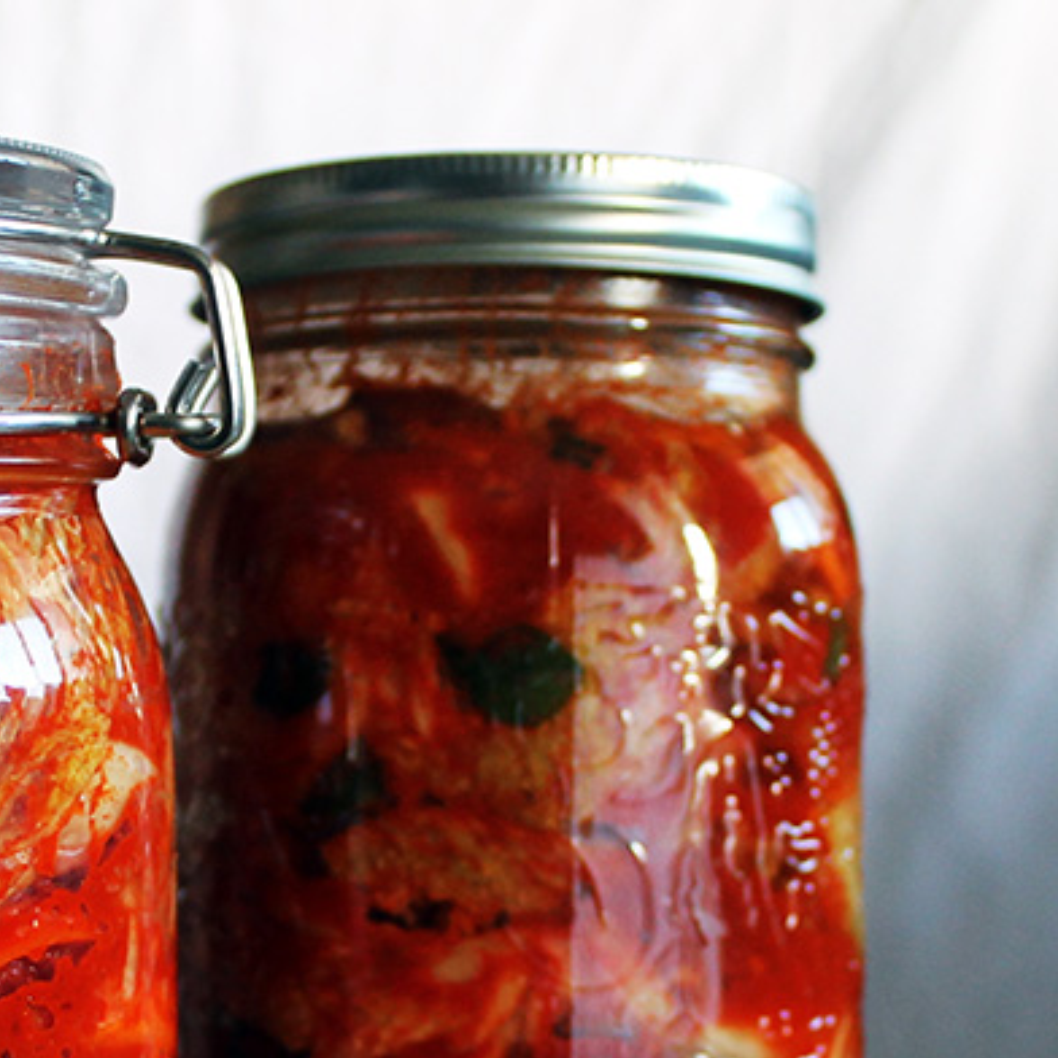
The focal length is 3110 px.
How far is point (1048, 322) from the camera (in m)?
0.634
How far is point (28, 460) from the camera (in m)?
0.399
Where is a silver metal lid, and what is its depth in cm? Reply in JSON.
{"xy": [519, 217], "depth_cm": 44.2}
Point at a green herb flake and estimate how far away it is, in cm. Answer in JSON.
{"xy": [514, 673], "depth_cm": 43.7}
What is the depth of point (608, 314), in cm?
44.8
